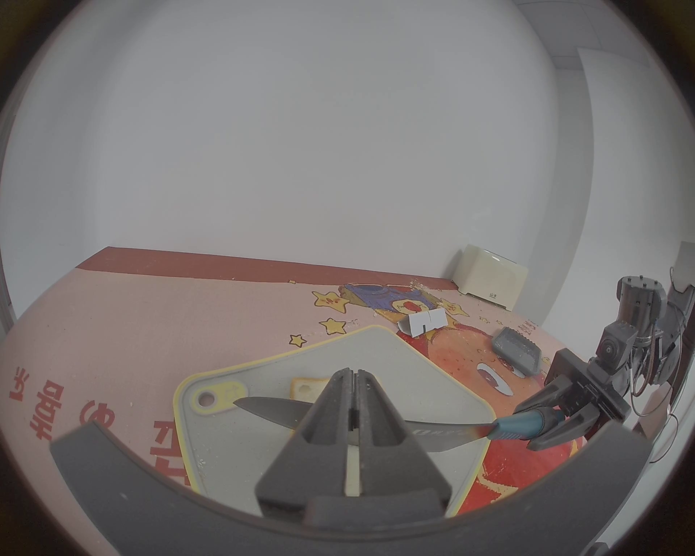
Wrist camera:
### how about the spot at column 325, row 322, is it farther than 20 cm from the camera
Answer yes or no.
yes

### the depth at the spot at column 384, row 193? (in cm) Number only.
45

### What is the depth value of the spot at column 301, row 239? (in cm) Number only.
42

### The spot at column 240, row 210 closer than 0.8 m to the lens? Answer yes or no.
yes

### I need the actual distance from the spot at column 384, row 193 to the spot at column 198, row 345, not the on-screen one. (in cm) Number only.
47

